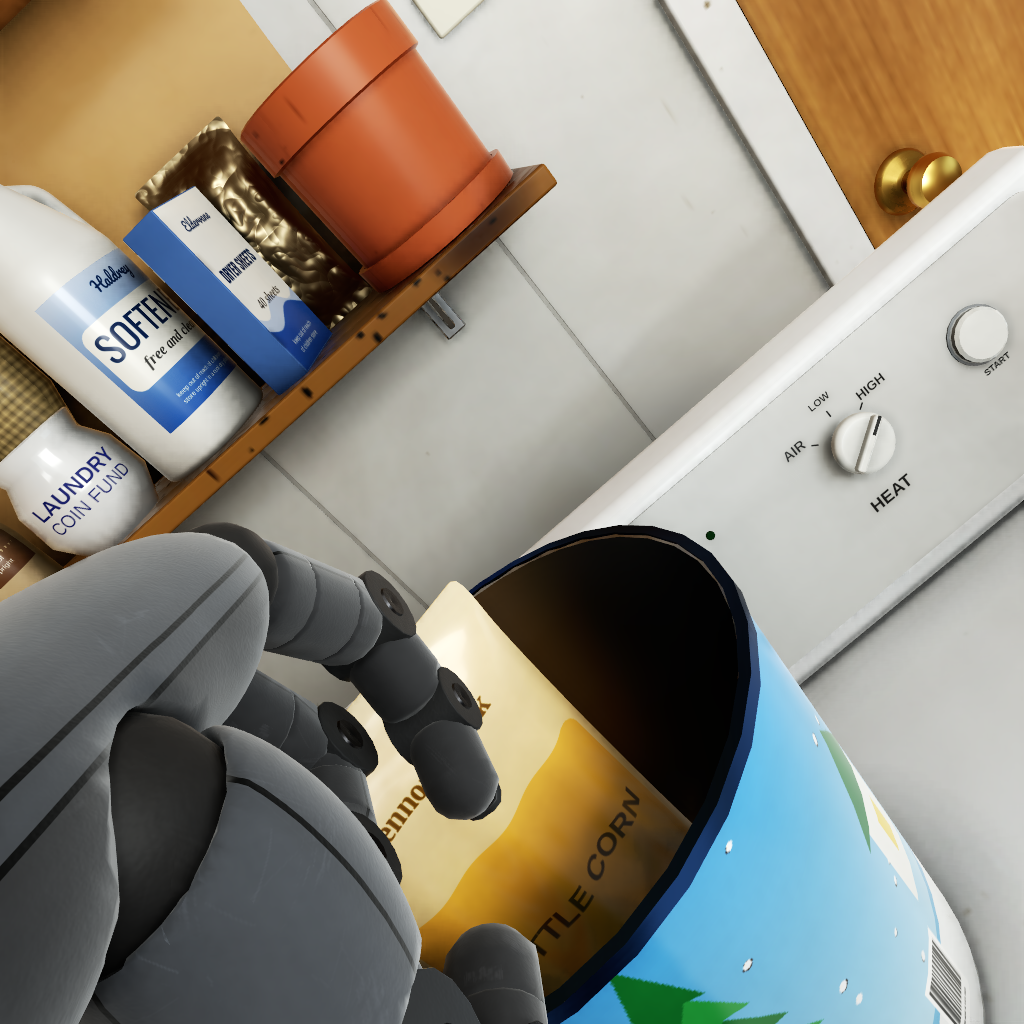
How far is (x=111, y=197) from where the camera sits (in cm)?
73.2

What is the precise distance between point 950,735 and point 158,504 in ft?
1.99

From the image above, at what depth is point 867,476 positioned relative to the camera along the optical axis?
52.3cm

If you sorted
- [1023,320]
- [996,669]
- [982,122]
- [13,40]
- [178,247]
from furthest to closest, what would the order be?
1. [982,122]
2. [13,40]
3. [178,247]
4. [1023,320]
5. [996,669]

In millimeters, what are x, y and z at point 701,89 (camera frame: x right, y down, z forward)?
(187, -417, 810)

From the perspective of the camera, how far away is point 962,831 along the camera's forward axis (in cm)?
41.8

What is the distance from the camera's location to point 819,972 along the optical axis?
0.881 ft

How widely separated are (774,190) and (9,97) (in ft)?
2.34

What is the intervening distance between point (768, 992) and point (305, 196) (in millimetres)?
623

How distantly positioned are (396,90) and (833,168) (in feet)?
1.64

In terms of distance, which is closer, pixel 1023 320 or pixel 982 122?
pixel 1023 320

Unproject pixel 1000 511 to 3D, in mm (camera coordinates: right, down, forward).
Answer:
(317, 0, 533)

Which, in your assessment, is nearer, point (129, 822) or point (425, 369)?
point (129, 822)

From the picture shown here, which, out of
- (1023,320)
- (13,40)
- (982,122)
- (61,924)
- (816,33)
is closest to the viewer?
(61,924)

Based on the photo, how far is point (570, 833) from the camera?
1.064 feet

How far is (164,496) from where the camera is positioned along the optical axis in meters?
0.70

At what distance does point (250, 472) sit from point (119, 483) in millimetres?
184

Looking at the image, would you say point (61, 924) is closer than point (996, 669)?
Yes

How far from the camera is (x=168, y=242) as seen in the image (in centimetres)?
61.4

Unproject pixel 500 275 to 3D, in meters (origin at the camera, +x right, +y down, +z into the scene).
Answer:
(-0.012, -0.239, 0.830)

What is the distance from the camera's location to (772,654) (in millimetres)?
300

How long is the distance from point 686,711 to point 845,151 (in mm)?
691

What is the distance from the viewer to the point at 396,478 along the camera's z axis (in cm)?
88.0
